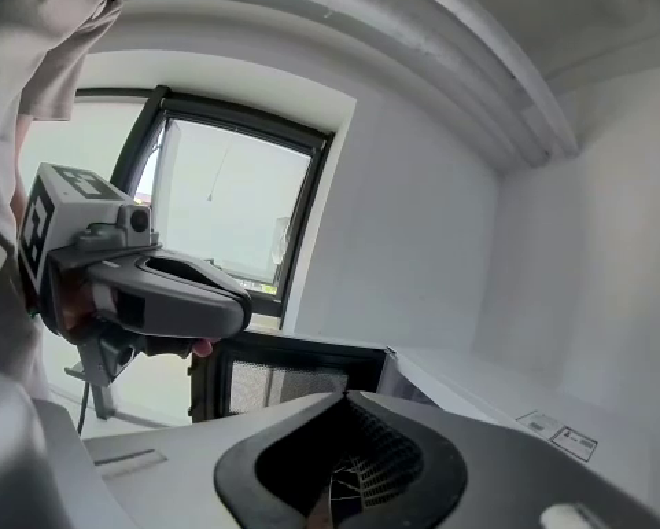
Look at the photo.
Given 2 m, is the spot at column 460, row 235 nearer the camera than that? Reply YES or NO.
YES.
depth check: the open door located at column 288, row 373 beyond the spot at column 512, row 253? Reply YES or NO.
NO.
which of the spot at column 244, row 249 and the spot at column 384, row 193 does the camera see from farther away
The spot at column 244, row 249.
